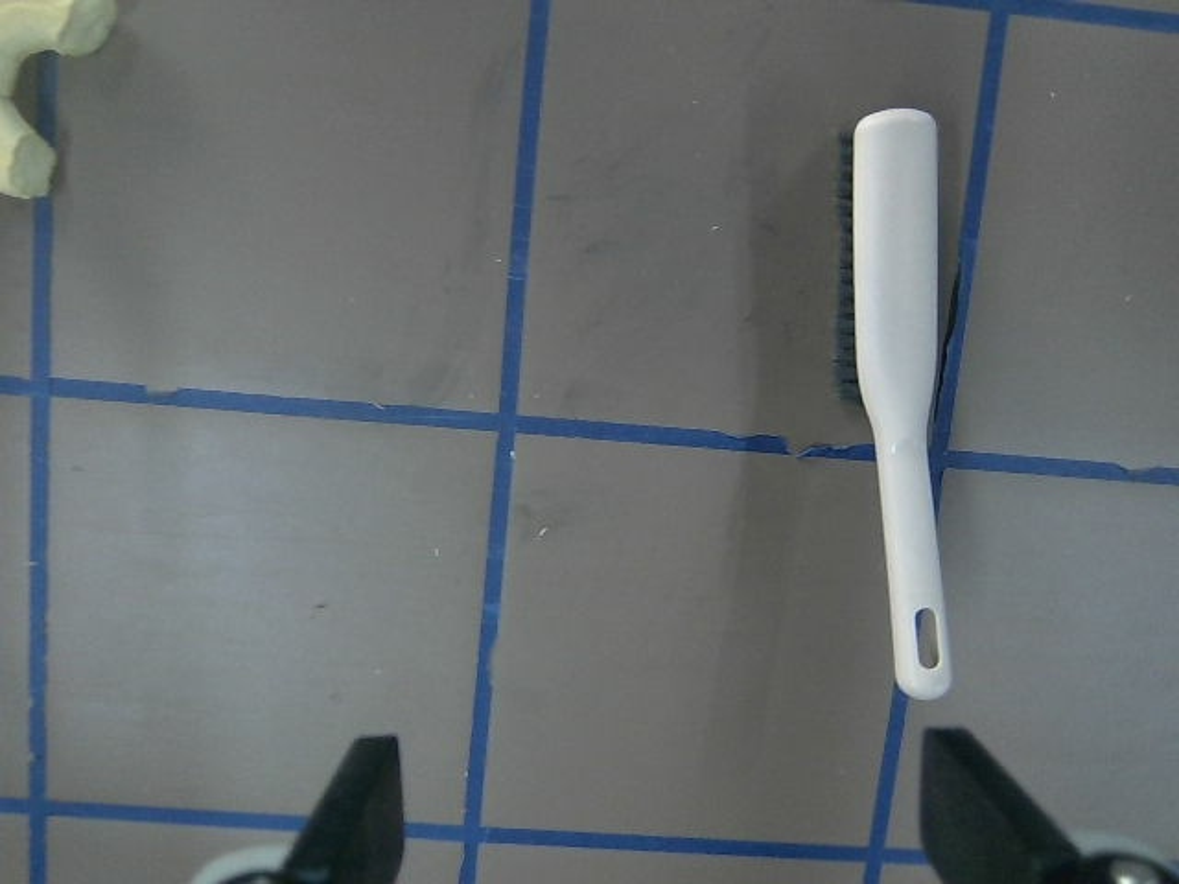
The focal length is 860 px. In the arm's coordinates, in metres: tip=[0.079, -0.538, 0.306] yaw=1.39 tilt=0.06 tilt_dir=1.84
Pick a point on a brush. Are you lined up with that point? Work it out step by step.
Brush: pixel (894, 369)
Where the gripper would land: (591, 506)
Gap right in the picture ≈ 0.145 m
Gap up in the picture ≈ 0.071 m
Picture right, in the arm's axes = (cos(yaw), sin(yaw)) = (cos(1.39), sin(1.39)) = (0.180, 0.984)
Picture up, in the arm's axes = (-sin(yaw), cos(yaw)) = (-0.984, 0.180)
Move = gap right × picture right + gap up × picture up = 0.145 × (0.180, 0.984) + 0.071 × (-0.984, 0.180) = (-0.044, 0.155) m
Target = tip + move = (0.079, -0.538) + (-0.044, 0.155) = (0.035, -0.383) m
Length of the move = √((-0.044)² + 0.155²) = 0.161 m
Lined up (within 0.02 m)? 0.161 ≥ 0.02, so no
